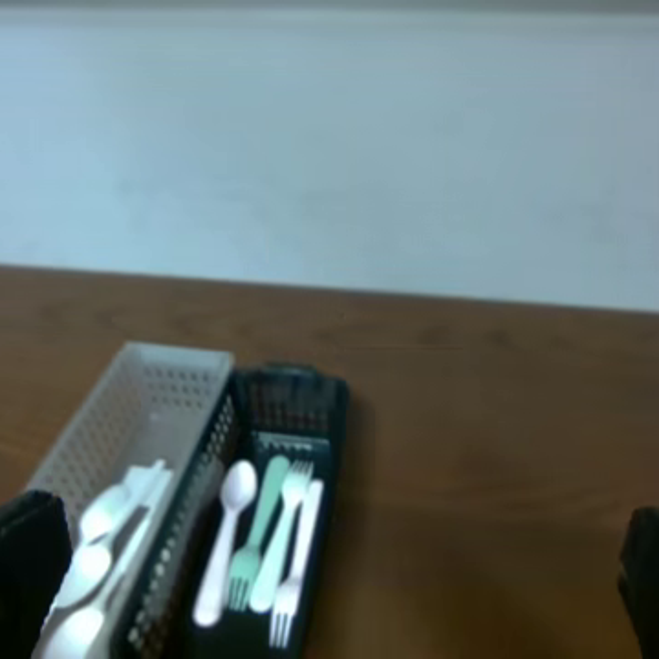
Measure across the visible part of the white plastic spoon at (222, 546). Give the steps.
Real size ~ 15.6 cm
Endpoints: (201, 624), (246, 462)
Apparent size = sqrt((246 - 201)**2 + (624 - 462)**2) = 168 px
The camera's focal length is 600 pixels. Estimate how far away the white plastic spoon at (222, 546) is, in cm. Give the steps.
Distance = focal length * real size / apparent size = 600 * 15.6 / 168 = 55.7 cm
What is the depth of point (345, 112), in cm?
68.8
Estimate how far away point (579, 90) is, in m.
0.64
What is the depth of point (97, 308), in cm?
82.5
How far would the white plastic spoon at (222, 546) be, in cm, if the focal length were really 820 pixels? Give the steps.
Distance = focal length * real size / apparent size = 820 * 15.6 / 168 = 76.1 cm
